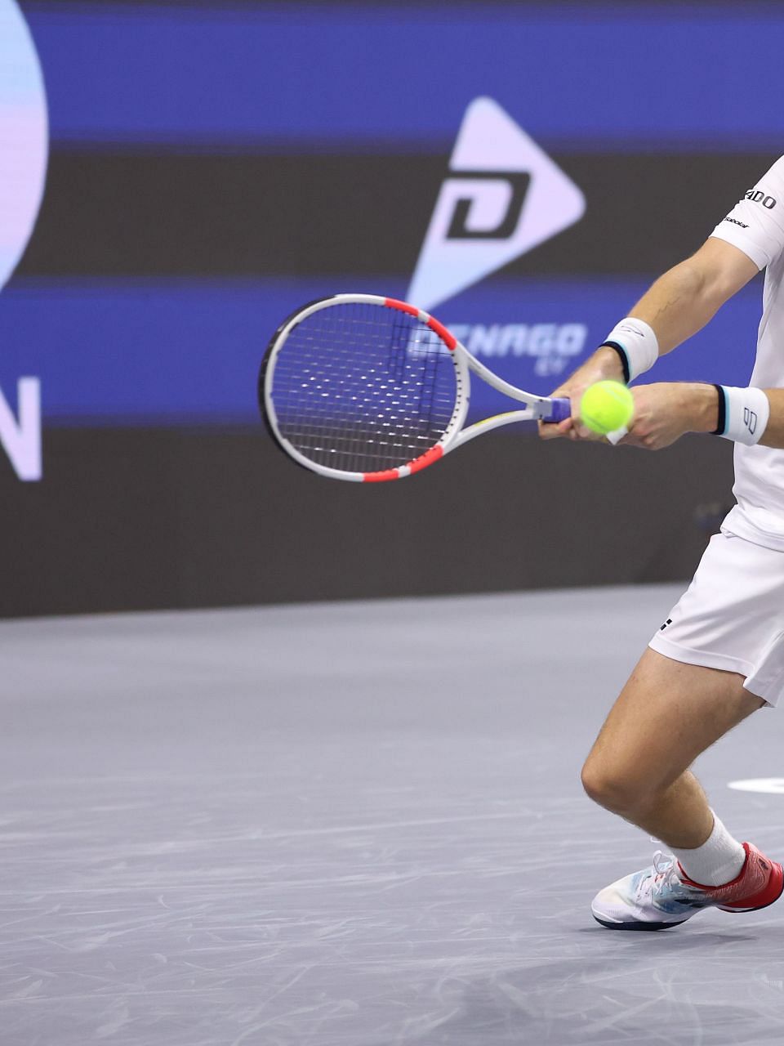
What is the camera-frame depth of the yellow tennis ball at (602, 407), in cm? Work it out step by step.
Opposite edges: (614, 381), (614, 442)
Physical span across the view ≈ 8.7 cm
Span in pixels = 442 - 381 = 61 px
Focal length ≈ 4620 px
Depth = focal length · physical span / span in pixels = 4620 · 8.7 / 61 = 658.9 cm
